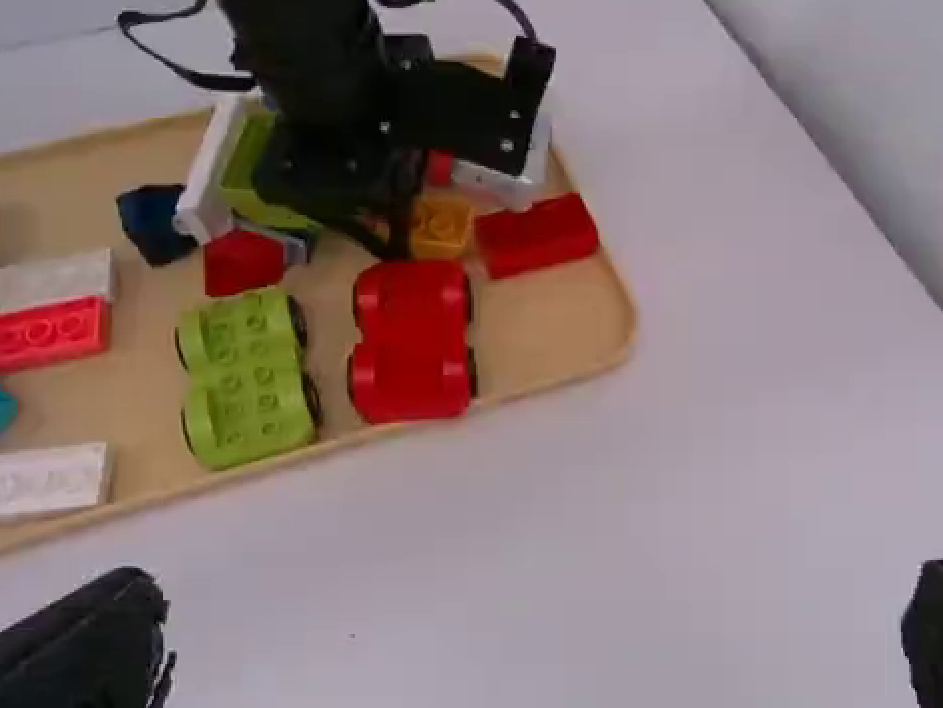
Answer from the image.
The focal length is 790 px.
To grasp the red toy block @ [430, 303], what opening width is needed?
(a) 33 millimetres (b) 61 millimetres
b
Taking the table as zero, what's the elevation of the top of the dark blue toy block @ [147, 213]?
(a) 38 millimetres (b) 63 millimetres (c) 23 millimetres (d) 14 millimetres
a
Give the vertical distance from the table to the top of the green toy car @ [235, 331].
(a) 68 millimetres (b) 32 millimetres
b
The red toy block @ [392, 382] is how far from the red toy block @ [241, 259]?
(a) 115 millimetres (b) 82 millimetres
a
